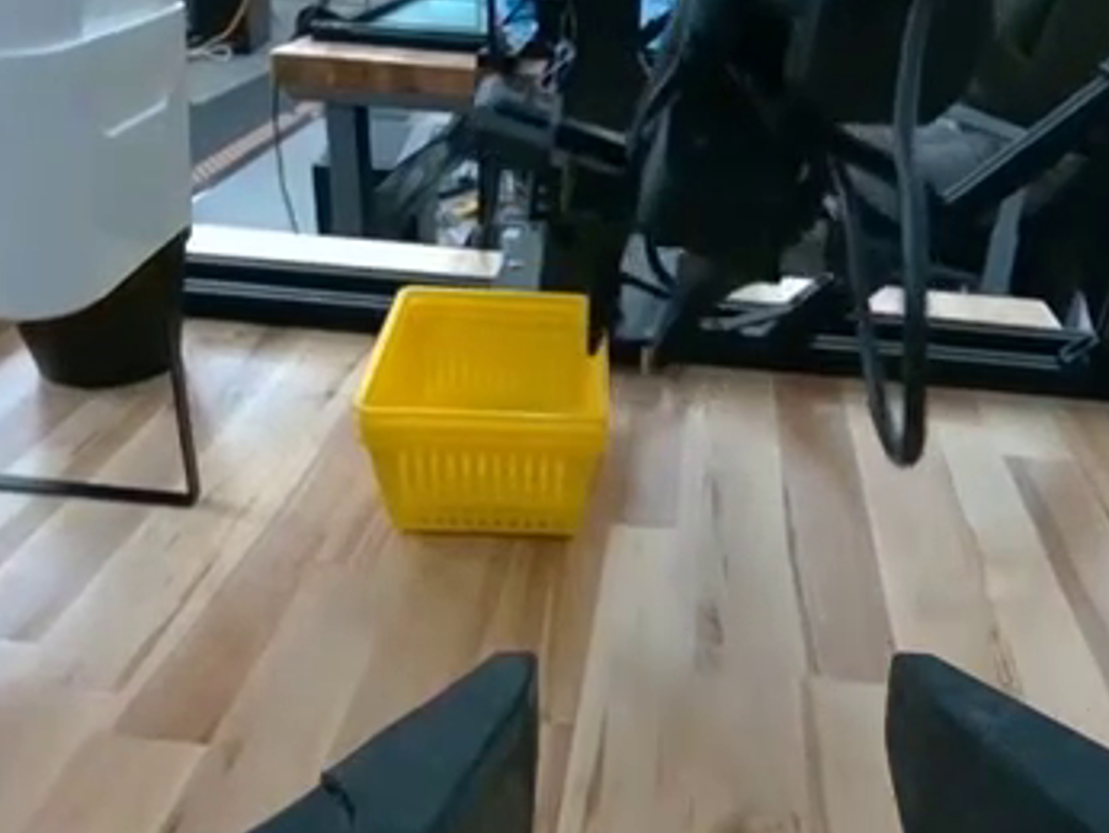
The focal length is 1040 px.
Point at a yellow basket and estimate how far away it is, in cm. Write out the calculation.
Position in the image: (524, 440)
Edges: (357, 407), (606, 416)
Span in the image = sqrt((606 - 357)^2 + (416 - 407)^2) = 249 px
Real span: about 11.1 cm
Depth = focal length * real span / span in the image = 1040 * 11.1 / 249 = 46.4 cm
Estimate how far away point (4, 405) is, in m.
0.592
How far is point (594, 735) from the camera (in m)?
0.406
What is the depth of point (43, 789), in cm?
36.1
